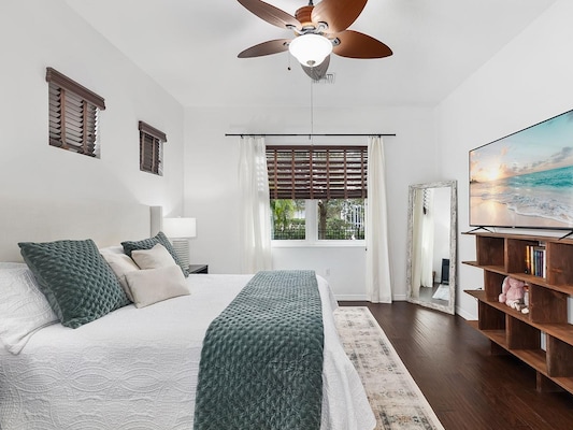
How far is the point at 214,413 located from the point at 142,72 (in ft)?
11.5

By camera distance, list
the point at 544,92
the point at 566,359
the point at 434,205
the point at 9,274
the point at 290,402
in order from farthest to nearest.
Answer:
the point at 434,205
the point at 544,92
the point at 566,359
the point at 9,274
the point at 290,402

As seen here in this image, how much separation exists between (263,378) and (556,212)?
2.15 meters

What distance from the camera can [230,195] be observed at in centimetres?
518

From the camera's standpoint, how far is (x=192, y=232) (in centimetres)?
426

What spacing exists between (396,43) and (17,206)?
3.07 meters

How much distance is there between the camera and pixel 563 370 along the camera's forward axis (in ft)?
7.66

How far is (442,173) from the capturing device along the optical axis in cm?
488

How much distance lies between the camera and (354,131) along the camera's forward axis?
5.17 m

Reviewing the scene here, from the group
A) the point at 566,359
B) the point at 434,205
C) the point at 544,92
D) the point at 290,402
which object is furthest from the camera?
the point at 434,205

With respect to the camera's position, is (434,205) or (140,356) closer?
(140,356)

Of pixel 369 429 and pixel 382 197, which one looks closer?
pixel 369 429

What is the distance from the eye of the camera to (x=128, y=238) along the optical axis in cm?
338

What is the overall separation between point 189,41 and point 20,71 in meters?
1.38

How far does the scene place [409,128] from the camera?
203 inches

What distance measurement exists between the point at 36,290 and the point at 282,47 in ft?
6.90

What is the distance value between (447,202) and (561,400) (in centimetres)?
261

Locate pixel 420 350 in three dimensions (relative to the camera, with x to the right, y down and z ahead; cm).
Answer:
(116, 118, 324)

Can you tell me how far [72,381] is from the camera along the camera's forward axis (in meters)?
1.67

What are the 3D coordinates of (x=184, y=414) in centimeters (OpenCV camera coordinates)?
(-44, 85, 162)

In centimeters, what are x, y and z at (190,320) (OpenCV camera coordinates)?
(-48, 53, 190)

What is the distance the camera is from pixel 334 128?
5173mm

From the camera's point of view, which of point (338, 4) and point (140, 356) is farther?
point (338, 4)
